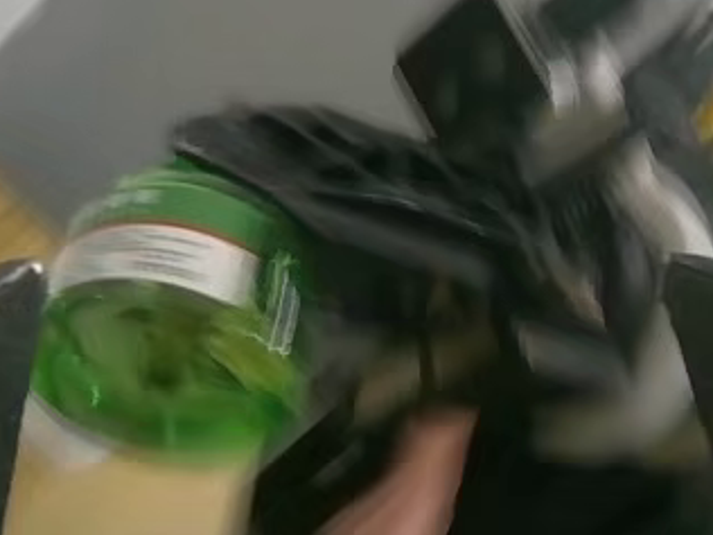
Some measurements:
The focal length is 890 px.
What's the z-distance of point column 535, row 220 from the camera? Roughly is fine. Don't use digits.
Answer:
one hundred seventy-six millimetres
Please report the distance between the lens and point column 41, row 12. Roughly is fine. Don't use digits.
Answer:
five hundred ninety-four millimetres
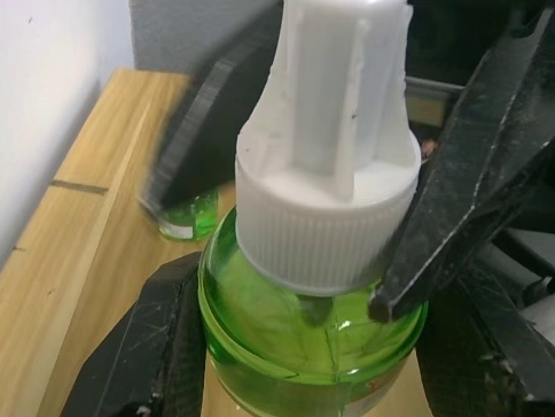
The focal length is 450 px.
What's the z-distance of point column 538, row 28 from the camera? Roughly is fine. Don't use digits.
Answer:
eighty-four millimetres
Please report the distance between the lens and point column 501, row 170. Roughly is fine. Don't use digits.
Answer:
sixty-five millimetres
